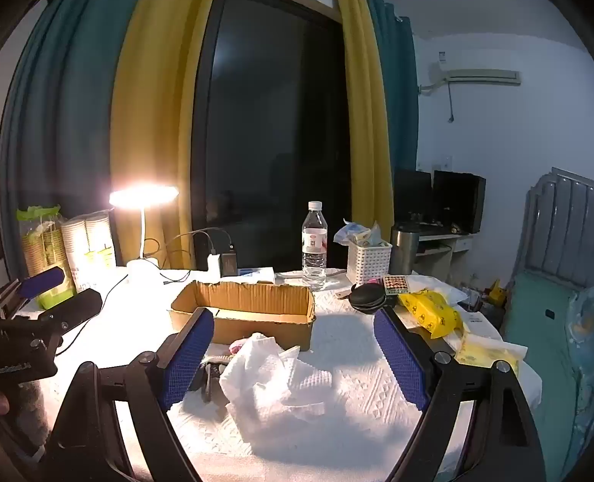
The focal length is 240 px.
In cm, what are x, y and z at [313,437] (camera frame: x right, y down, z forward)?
(2.2, 23.6, 20.9)

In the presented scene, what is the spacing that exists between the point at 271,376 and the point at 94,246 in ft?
1.711

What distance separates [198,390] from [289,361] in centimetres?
15.1

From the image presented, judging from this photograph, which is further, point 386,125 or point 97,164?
point 386,125

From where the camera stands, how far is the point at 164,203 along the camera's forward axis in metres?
0.694

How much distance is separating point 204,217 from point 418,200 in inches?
58.13

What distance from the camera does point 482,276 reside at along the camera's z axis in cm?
158.6

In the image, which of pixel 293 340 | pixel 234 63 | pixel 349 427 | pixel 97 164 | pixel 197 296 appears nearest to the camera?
pixel 349 427

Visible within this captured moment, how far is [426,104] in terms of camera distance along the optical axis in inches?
68.45

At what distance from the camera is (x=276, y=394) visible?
0.222 meters

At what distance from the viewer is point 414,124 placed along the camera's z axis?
4.671 ft

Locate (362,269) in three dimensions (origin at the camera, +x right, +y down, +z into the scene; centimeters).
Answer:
(16.9, 7.4, 58.8)

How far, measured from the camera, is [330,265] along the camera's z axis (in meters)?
1.236

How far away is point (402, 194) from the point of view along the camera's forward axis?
59.49 inches

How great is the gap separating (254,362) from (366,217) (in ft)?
3.225

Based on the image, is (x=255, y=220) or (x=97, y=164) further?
(x=255, y=220)

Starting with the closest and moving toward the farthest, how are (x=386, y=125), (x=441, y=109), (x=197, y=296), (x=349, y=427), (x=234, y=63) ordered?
(x=349, y=427) → (x=197, y=296) → (x=234, y=63) → (x=386, y=125) → (x=441, y=109)

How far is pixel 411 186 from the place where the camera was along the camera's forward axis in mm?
1531

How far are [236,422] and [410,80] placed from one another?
2025 millimetres

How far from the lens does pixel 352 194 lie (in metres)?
1.104

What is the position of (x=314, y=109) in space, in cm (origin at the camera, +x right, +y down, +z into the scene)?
(9.1, -66.0, 104.9)

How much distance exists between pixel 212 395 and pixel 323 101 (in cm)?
125.3

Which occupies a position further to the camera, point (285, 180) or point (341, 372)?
point (285, 180)
